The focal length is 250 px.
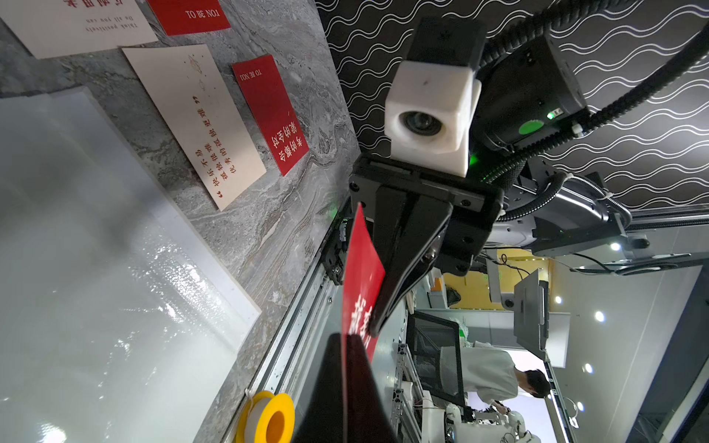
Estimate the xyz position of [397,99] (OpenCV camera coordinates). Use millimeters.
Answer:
(20, -44, 106)

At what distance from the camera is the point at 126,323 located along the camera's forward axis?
0.540 feet

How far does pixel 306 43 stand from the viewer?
0.474 meters

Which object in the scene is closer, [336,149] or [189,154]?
[189,154]

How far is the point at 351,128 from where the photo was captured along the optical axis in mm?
641

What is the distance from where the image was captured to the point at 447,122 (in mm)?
103

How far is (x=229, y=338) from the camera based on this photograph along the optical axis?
0.240m

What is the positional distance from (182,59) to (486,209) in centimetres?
29.6

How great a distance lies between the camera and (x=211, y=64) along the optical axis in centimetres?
27.0

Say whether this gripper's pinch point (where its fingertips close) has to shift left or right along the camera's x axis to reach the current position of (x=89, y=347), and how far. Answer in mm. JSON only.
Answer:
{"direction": "left", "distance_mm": 154}

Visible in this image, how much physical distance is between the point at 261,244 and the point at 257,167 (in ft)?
0.296

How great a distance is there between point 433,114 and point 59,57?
0.239 metres

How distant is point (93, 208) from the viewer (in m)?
0.161

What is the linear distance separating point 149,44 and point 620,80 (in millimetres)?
772

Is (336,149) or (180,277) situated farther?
(336,149)

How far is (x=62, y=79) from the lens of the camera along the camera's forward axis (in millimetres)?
162

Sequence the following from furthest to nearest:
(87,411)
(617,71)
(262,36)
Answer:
1. (617,71)
2. (262,36)
3. (87,411)

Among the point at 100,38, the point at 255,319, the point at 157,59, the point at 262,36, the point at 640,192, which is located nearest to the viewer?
the point at 100,38

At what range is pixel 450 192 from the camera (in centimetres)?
16.1

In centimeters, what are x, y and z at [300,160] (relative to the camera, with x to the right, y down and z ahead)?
(-8.0, -7.6, 40.5)

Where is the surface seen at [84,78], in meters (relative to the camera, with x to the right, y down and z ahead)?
(-0.185, -0.086, 0.172)

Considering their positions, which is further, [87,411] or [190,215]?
[190,215]

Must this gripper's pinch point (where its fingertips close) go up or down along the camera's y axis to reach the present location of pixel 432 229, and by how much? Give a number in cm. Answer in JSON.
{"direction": "up", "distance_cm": 4.0}

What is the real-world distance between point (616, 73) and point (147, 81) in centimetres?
76.4

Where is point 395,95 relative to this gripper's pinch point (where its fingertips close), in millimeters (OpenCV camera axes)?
(20, -96, 10)

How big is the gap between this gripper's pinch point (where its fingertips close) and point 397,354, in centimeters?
76.1
